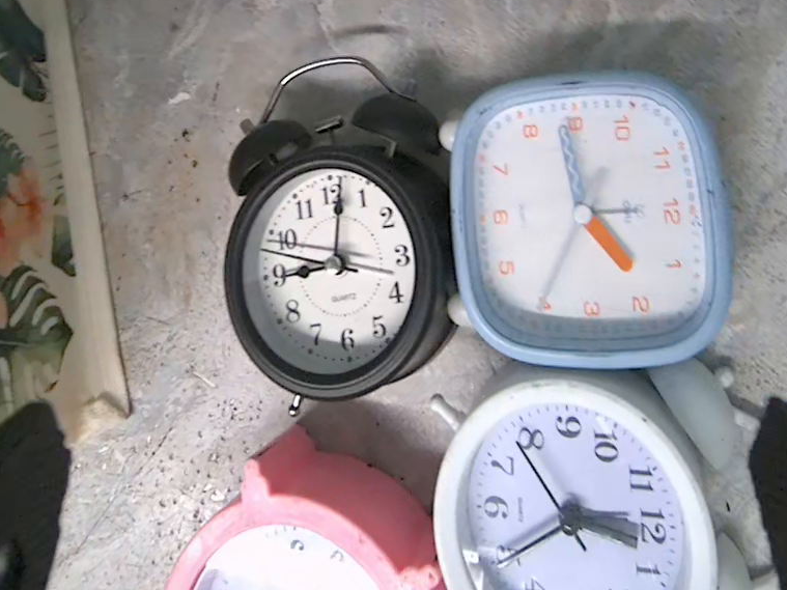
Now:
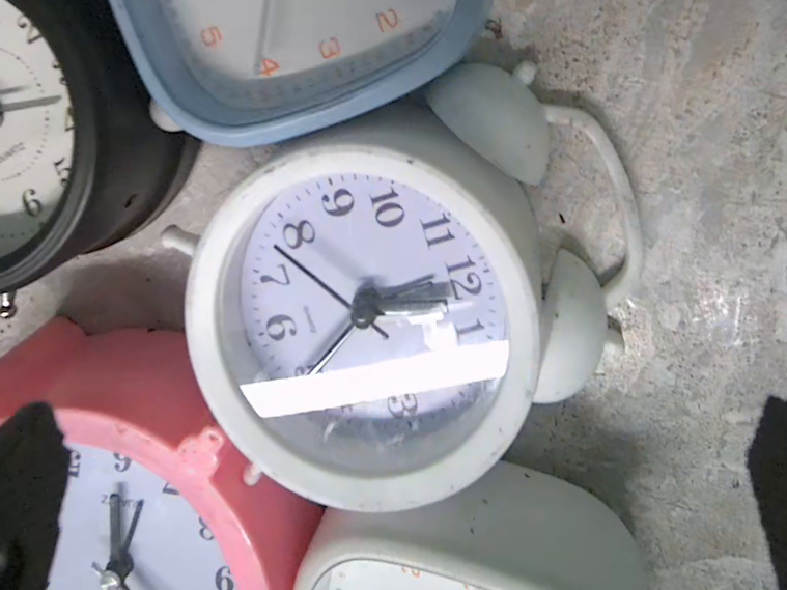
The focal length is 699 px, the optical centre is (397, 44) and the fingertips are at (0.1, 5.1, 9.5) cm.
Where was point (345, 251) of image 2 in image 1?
[561, 466]
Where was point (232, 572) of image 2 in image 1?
out of view
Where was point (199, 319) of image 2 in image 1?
[450, 478]
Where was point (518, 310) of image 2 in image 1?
[702, 568]
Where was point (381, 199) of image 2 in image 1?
[602, 436]
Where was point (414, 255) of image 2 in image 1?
[617, 491]
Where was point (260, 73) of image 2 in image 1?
[537, 308]
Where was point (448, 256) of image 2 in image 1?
[644, 503]
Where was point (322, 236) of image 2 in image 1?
[548, 448]
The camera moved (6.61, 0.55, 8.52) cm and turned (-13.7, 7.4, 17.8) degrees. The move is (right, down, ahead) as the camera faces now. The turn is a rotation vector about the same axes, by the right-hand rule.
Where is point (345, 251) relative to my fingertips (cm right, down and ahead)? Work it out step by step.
In image 1: (561, 466)
Lens distortion: small
Without the rotation = (561, 466) rotated by (13.7, -7.4, -17.8) degrees = (540, 211)
Shift in x = 540 − 345 = 195 px
Pixels from centre = 540 − 397 = 143 px
Depth = (focal length × move right − pixels from centre × move ahead) ÷ shift = (699 × 6.61 − 143 × 8.52) ÷ 195 = (4620.39 − 1218.36) ÷ 195 = 3402.03 ÷ 195 = 17.4 cm
Right of the camera ≈ -1.3 cm
Down from the camera ≈ 4.8 cm
From the fingertips = (right, down, depth) − fingertips = (-1.3, 4.8, 17.4) − (0.1, 5.1, 9.5) = (-1.4, -0.3, 7.9) cm
Would the fingertips close on that exact spot? no
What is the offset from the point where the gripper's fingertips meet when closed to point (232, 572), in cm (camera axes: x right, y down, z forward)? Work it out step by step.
In image 1: out of view, so can't triangulate
Depth ≈ 17.6 cm
Right of the camera ≈ -4.2 cm
Down from the camera ≈ 12.5 cm
From the fingertips = (right, down, depth) − fingertips = (-4.2, 12.5, 17.6) − (0.1, 5.1, 9.5) = (-4.3, 7.4, 8.1) cm
Would the fingertips close on that exact spot? no
